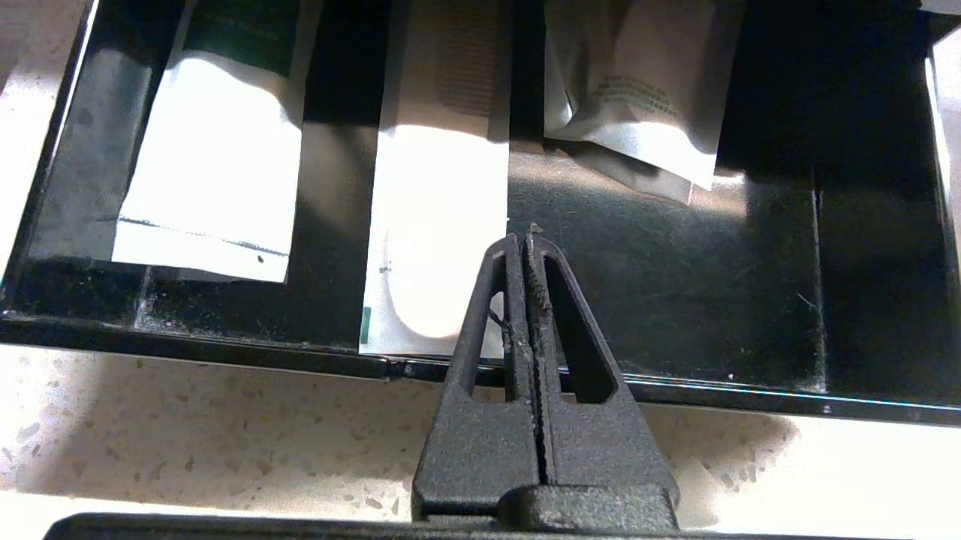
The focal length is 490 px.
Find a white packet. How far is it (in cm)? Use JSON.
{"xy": [639, 53], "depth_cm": 14.4}
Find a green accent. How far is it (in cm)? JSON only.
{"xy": [242, 28], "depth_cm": 13.6}
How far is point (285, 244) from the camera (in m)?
0.136
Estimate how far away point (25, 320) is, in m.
0.097
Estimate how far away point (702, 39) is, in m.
0.150
